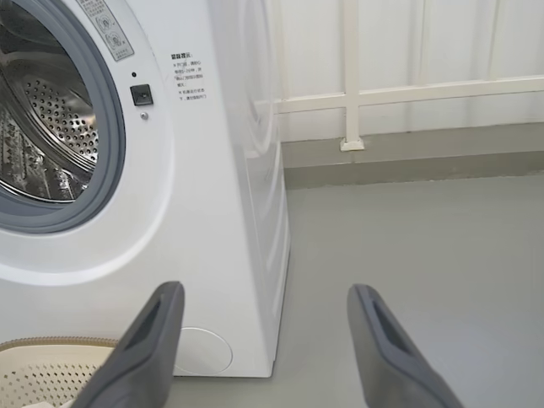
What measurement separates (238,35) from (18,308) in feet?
1.692

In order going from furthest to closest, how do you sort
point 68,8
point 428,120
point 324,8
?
point 428,120 > point 324,8 > point 68,8

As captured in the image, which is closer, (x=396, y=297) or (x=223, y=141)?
(x=223, y=141)

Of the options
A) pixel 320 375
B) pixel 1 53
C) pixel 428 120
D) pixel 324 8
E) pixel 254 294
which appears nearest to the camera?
pixel 254 294

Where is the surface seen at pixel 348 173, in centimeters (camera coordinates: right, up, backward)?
(22.6, 8.9, -122.6)

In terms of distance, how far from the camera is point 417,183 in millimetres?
1207

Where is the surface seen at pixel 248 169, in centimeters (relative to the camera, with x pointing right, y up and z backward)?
(-2.9, 4.3, -52.3)

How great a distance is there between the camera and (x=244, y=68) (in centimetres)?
53.4

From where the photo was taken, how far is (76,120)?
0.762 meters

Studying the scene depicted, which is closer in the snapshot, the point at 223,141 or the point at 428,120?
the point at 223,141

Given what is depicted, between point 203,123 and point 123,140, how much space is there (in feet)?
0.368

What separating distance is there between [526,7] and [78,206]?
1.235 meters

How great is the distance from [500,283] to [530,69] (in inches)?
29.26

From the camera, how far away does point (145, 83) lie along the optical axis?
17.77 inches

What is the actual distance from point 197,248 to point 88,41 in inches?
10.46

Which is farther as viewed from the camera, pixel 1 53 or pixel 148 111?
pixel 1 53

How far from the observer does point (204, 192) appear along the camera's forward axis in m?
0.486

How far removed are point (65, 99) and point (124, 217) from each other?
1.205ft

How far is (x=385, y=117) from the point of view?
1.359m

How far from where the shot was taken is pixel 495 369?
2.036 ft

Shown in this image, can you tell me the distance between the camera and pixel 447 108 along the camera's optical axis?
4.368 ft

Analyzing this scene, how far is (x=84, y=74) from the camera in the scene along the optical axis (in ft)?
1.477

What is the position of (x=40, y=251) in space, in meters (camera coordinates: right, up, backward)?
(-0.334, -0.069, -0.577)
